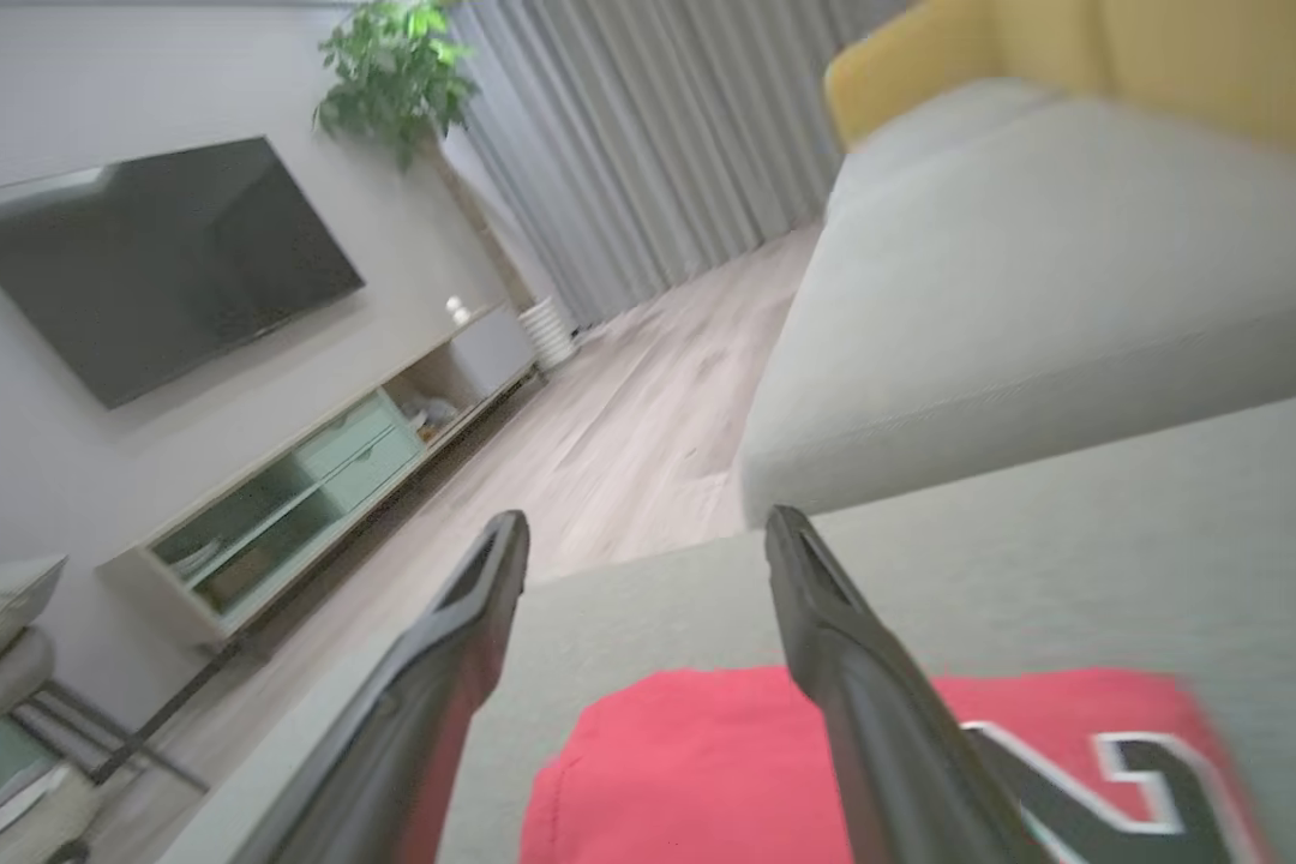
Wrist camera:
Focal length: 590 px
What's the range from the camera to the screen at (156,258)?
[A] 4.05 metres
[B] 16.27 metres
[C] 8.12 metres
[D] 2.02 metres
[D] 2.02 metres

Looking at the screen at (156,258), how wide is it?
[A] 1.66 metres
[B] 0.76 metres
[B] 0.76 metres

